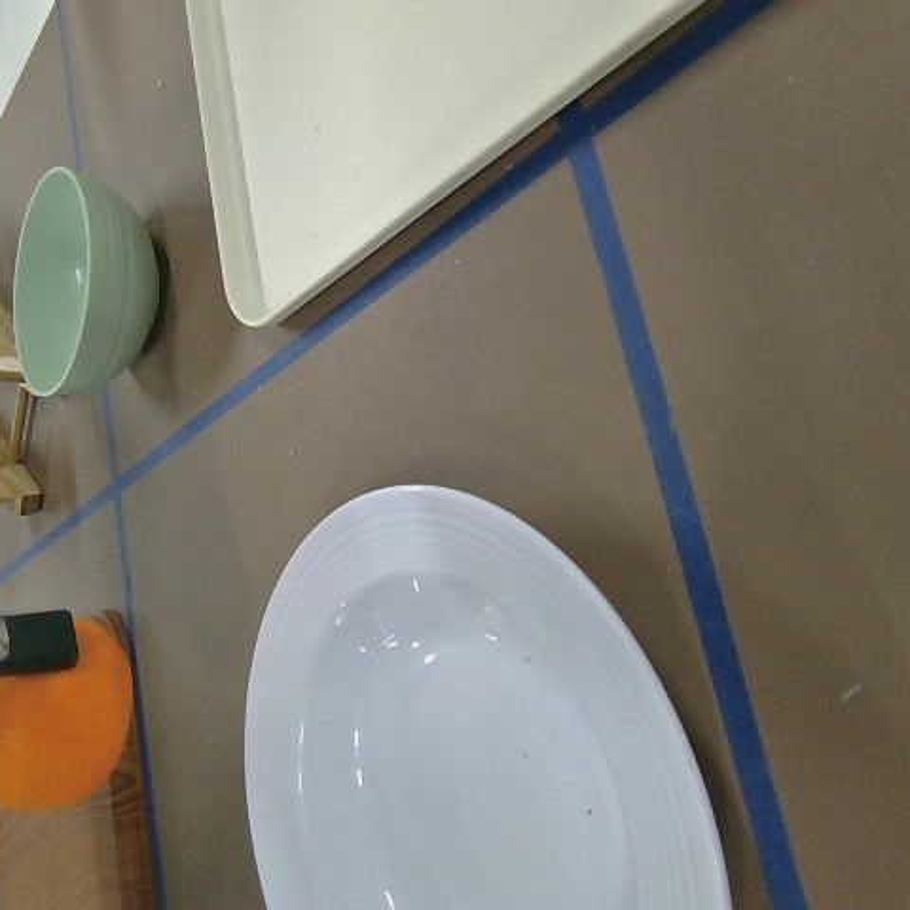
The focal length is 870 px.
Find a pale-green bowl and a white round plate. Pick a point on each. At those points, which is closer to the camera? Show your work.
Pale-green bowl: at (110, 298), depth: about 44.2 cm
White round plate: at (465, 740), depth: about 28.2 cm
Depths: 28.2 < 44.2
Closer: white round plate
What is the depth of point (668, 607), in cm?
23.7
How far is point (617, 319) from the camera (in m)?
0.25
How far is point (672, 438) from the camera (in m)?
0.24
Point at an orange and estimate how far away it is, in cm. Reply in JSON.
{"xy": [44, 734], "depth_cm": 44.4}
